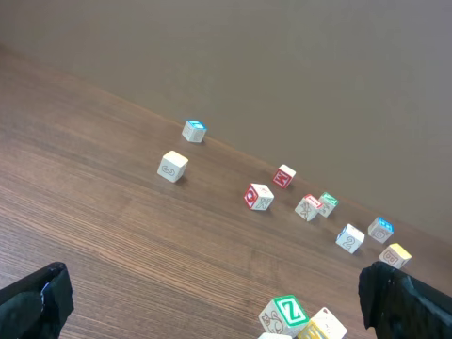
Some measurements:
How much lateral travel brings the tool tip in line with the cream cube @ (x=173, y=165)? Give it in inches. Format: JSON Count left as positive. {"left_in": 2.6}
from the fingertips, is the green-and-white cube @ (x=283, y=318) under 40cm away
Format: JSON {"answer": true}
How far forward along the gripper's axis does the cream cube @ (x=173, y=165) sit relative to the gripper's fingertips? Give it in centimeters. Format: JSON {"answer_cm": 31.9}
